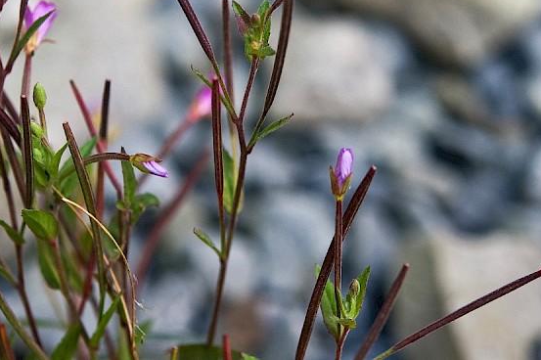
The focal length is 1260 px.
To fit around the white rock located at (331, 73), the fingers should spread 40 mm.
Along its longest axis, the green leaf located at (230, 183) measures 11 mm.
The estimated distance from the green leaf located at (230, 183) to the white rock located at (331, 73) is 172 mm.
